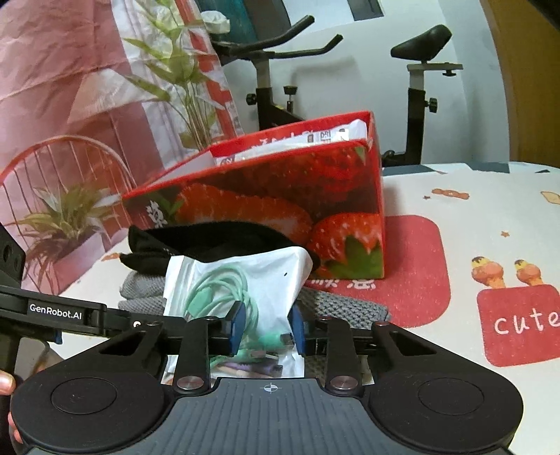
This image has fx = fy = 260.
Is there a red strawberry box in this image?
yes
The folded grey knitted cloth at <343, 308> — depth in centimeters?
16.7 cm
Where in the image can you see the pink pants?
The camera can't see the pink pants from here.
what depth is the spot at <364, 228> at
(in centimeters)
20.5 cm
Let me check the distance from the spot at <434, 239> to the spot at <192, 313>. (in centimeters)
25.3 cm
